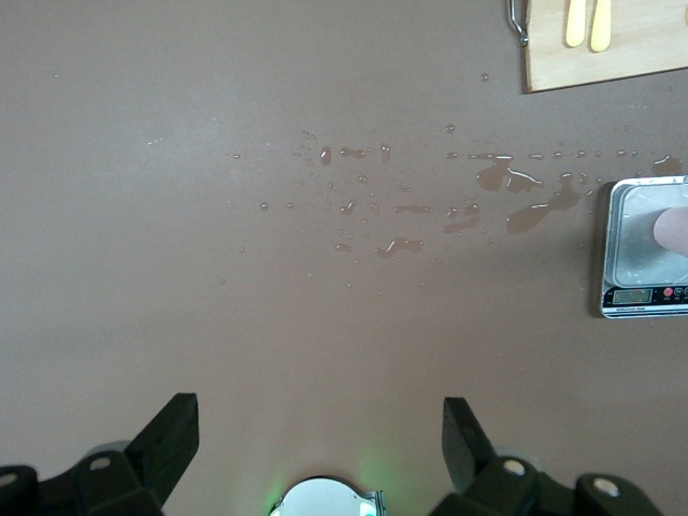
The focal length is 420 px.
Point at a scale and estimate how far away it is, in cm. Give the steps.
Position in the image: (643, 274)
Opposite edges: (644, 178), (644, 316)
Apparent size = 316 - 178 = 138 px
Actual size ~ 20.3 cm
Depth = focal length * actual size / apparent size = 420 * 20.3 / 138 = 61.8 cm
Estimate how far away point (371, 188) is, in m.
0.60
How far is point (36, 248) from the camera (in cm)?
63.3
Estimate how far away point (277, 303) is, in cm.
64.4
